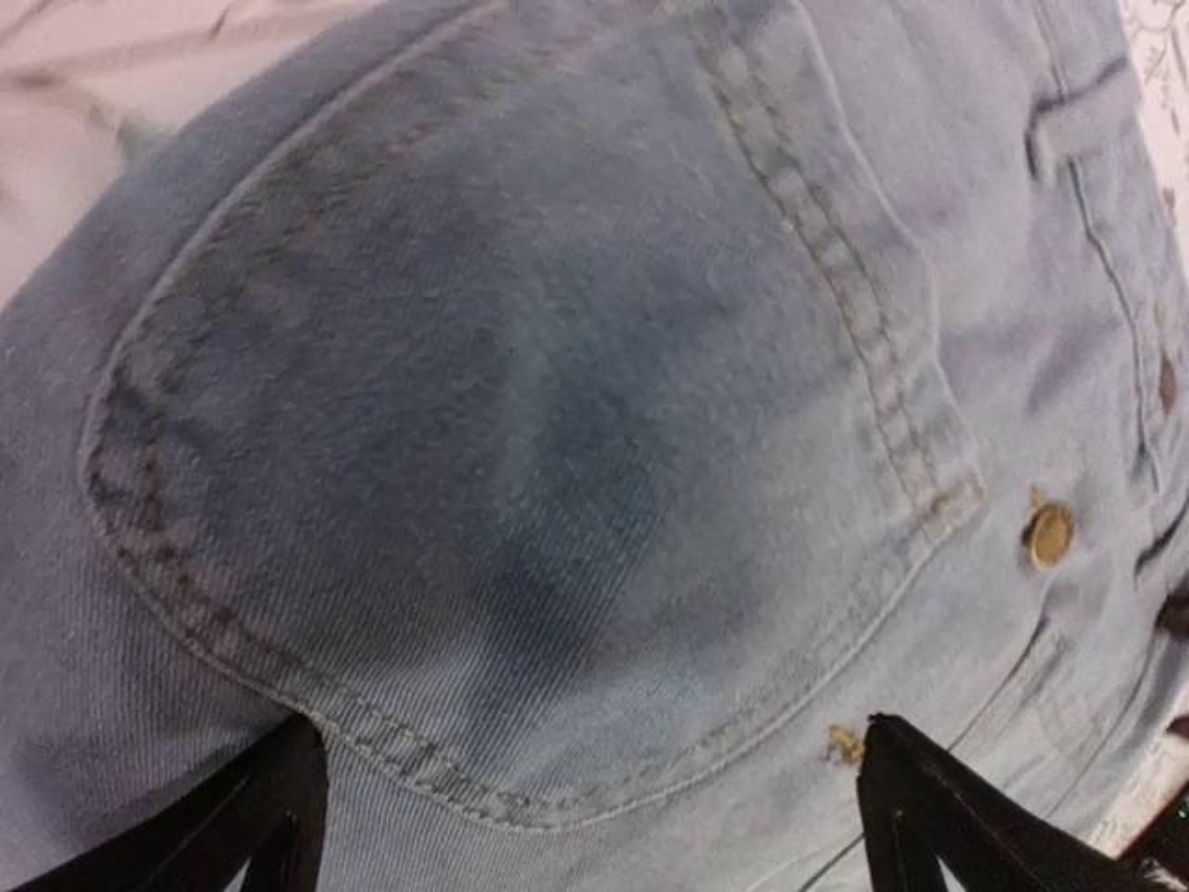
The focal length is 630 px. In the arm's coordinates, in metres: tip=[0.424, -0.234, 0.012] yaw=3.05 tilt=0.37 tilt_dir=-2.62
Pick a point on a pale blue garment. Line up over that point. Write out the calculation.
Pale blue garment: pixel (560, 398)
Going straight down, the gripper lands at: (566, 705)
Offset right in the picture ≈ 0.000 m
Offset up in the picture ≈ 0.055 m
Picture right, in the arm's axes = (cos(yaw), sin(yaw)) = (cos(3.05), sin(3.05)) = (-0.996, 0.091)
Picture up, in the arm's axes = (-sin(yaw), cos(yaw)) = (-0.091, -0.996)
Move = offset right * picture right + offset up * picture up = 0.000 * (-0.996, 0.091) + 0.055 * (-0.091, -0.996) = (-0.005, -0.055) m
Target = tip + move = (0.424, -0.234) + (-0.005, -0.055) = (0.419, -0.289) m
Distance to move = sqrt((-0.005)^2 + (-0.055)^2) = 0.055 m
Lined up before the move (within 0.02 m)? 0.055 >= 0.02, so no
